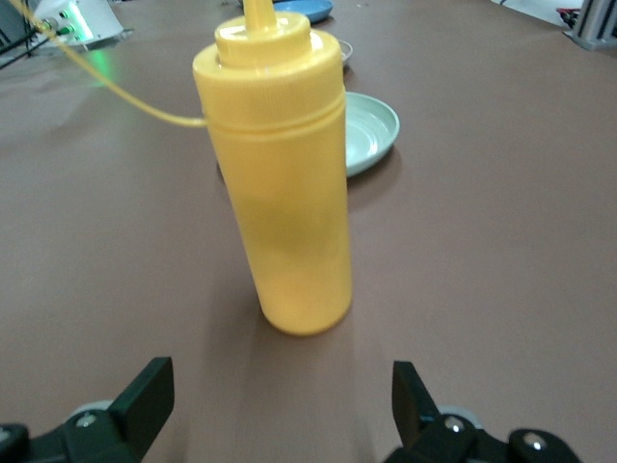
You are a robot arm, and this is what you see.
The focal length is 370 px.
> How far away from the viewer does the yellow squeeze bottle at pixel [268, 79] sit? Give it in centimetres. Number only.
13.0
> To center the yellow squeeze bottle on the gripper's axis, what sideways and vertical motion is required? Give it in centimetres. Number only. Use signs: + is right and down.
-0.4, -11.7
